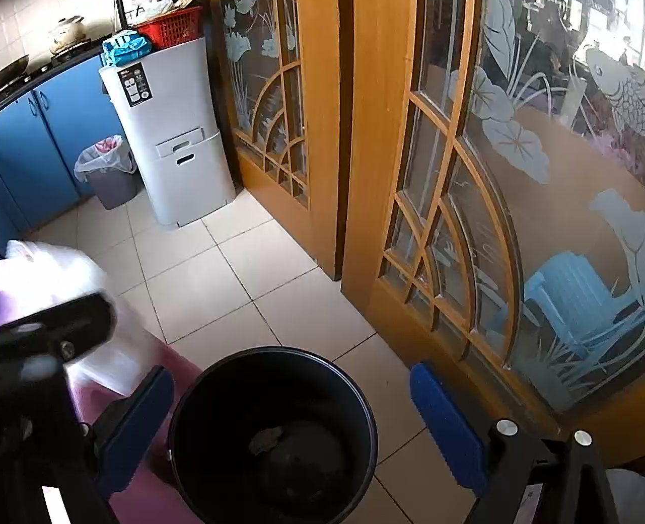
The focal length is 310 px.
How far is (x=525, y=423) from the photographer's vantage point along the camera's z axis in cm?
44.9

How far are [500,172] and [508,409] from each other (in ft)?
1.48

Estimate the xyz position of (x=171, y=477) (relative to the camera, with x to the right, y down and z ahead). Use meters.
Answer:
(-0.150, 0.222, 0.233)

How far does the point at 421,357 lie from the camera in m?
0.69

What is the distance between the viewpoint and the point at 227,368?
32.0 centimetres

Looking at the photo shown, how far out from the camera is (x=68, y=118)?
98.3 centimetres

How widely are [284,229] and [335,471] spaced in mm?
848

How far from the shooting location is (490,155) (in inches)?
14.00

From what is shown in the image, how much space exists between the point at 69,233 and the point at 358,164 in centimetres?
141.9

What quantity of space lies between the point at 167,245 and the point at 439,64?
1.07 meters

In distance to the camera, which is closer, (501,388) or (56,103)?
(501,388)

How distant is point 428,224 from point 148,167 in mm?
936

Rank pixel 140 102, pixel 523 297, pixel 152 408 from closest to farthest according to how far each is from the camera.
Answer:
pixel 152 408
pixel 523 297
pixel 140 102

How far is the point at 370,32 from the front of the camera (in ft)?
1.25

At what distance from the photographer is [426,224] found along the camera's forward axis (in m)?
0.51

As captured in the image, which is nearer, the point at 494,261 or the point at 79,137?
the point at 494,261

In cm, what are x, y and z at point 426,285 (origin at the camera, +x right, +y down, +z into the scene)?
(20.6, 4.4, 58.5)

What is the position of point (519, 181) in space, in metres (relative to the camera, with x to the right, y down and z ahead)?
(0.259, -0.107, 0.336)

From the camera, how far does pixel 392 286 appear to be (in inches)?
27.18

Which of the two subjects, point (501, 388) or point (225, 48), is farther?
point (225, 48)

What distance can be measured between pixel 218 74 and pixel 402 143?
2.785 ft

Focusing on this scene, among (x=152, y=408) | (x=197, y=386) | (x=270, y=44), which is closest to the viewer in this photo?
(x=152, y=408)

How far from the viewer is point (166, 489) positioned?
0.20 metres
